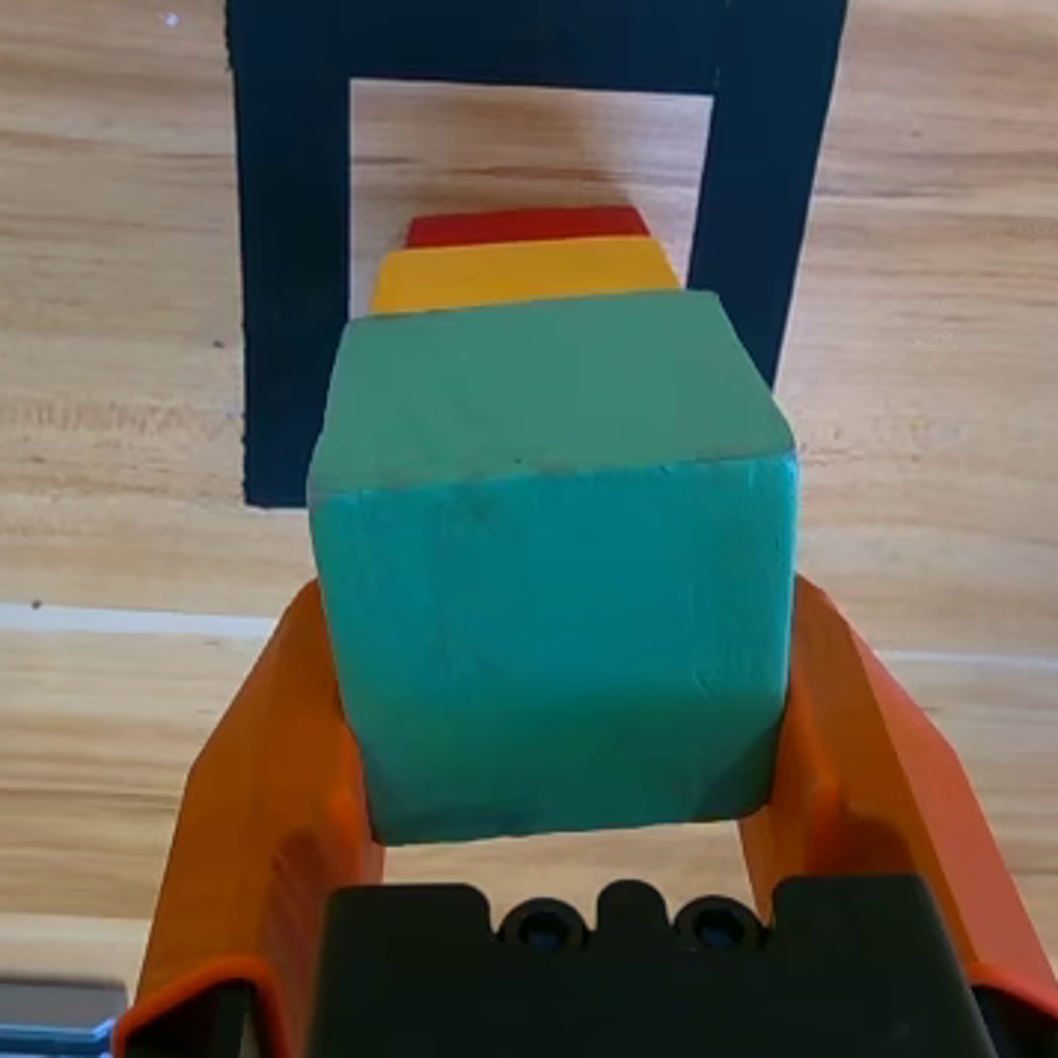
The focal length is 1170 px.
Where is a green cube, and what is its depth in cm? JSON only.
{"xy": [557, 569], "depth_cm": 10.0}
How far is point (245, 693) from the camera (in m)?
0.115
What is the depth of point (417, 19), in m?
0.194
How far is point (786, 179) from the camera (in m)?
0.206
